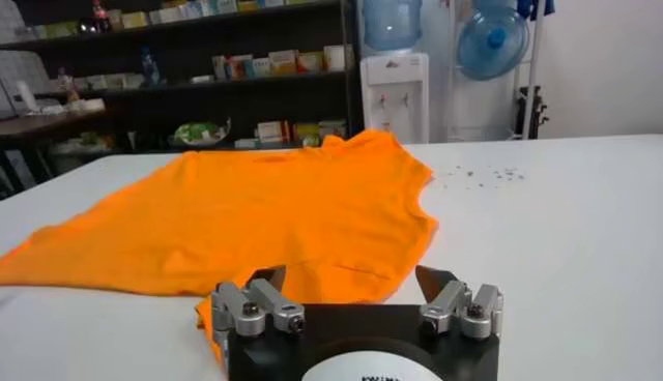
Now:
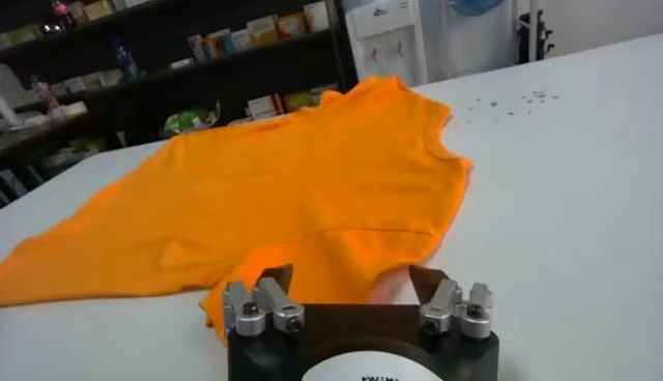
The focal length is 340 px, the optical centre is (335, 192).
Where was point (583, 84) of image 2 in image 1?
[547, 169]
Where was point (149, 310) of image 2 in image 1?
[148, 307]
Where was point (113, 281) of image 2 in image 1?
[119, 277]
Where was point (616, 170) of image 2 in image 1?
[549, 250]
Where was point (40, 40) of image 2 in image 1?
[74, 38]
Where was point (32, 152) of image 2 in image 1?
[41, 138]
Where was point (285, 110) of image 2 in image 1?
[291, 137]
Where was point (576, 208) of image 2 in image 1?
[510, 276]
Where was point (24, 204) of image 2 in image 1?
[39, 193]
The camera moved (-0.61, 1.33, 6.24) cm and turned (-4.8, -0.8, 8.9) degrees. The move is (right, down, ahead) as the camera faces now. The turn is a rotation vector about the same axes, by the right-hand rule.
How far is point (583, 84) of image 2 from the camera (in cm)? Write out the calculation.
Match in image 1: (547, 169)
Lens distortion: small
Without the rotation = (547, 169) rotated by (4.8, 0.8, -8.9) degrees = (548, 106)
Shift in x = 548 - 583 = -35 px
Pixels from centre = 548 - 335 = 213 px
Depth = (focal length * move right - pixels from centre * move ahead) / shift = (340 * (-0.61) - 213 * 6.24) / (-35) = (-207.4 - 1329.12) / (-35) = -1536.52 / (-35) = 43.9 cm
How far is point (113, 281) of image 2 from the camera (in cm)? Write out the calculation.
Match in image 1: (119, 277)
Lens distortion: small
Without the rotation = (119, 277) rotated by (4.8, 0.8, -8.9) degrees = (143, 278)
Shift in x = 143 - 113 = 30 px
Pixels from centre = 143 - 335 = -192 px
Depth = (focal length * move right - pixels from centre * move ahead) / shift = (340 * (-0.61) - (-192) * 6.24) / 30 = (-207.4 - (-1198.08)) / 30 = 990.68 / 30 = 33.0 cm
